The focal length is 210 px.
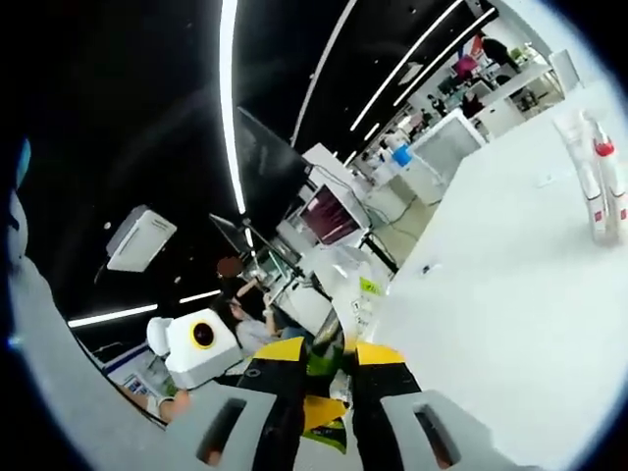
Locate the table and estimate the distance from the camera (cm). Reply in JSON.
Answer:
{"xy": [491, 294], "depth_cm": 25.9}

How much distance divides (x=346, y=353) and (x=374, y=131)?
6.192m

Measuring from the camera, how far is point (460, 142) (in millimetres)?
883

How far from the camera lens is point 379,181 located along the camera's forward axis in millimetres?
3490

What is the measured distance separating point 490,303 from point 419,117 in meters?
6.118

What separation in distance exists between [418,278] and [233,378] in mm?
476

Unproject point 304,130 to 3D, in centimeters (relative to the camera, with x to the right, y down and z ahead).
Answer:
(-48.1, -247.4, 390.7)

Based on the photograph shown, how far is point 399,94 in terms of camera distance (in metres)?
4.472

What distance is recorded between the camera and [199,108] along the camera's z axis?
1555 millimetres

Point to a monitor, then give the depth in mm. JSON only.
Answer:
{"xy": [332, 212], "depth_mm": 824}

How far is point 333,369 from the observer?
0.095 m

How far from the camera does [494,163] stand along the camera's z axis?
542 mm

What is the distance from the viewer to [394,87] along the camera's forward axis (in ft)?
14.363

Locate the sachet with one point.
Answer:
(353, 299)

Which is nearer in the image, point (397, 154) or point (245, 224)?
point (245, 224)

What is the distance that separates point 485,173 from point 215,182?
339.9 cm

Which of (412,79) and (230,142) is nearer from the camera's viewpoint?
(230,142)

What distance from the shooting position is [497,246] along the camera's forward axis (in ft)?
1.034

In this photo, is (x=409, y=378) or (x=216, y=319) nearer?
(x=409, y=378)

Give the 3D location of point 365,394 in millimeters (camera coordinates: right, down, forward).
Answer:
(14, 54, 61)
